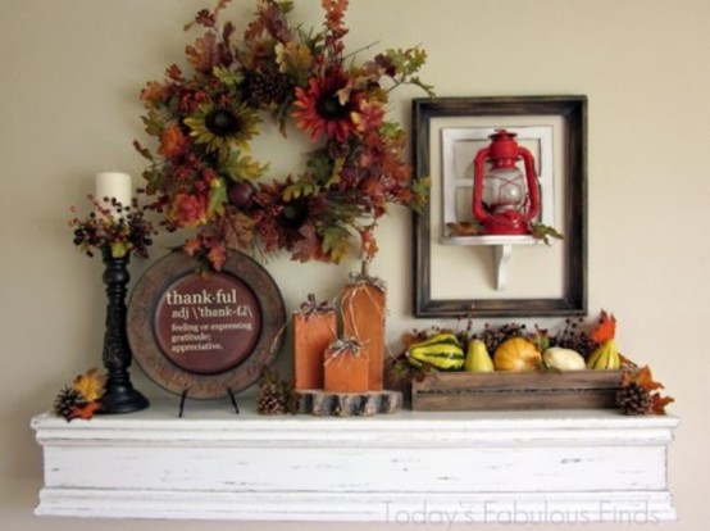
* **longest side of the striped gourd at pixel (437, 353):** 13 centimeters
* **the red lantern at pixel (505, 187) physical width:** 14 centimeters
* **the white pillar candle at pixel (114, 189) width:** 9 centimeters
